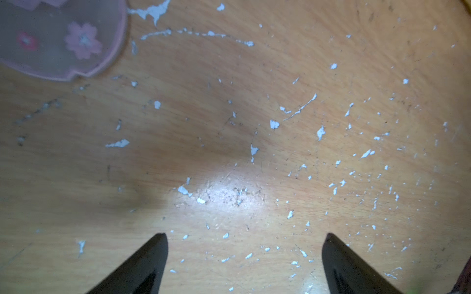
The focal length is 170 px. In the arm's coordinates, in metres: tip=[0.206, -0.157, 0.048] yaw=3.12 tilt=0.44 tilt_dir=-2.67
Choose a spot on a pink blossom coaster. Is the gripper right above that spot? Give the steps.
Pink blossom coaster: at (61, 38)
Where the gripper would land: (217, 201)
Offset right in the image ≈ -0.075 m
Offset up in the image ≈ 0.101 m
Image right, in the arm's axes = (cos(yaw), sin(yaw)) = (cos(3.12), sin(3.12)) = (-1.000, 0.022)
Image up, in the arm's axes = (-sin(yaw), cos(yaw)) = (-0.022, -1.000)
Move = offset right · image right + offset up · image up = -0.075 · (-1.000, 0.022) + 0.101 · (-0.022, -1.000) = (0.073, -0.103) m
Target = tip + move = (0.206, -0.157) + (0.073, -0.103) = (0.279, -0.260) m
Distance to move = √(0.073² + (-0.103)²) = 0.126 m
Lined up (within 0.02 m)? 0.126 ≥ 0.02, so no
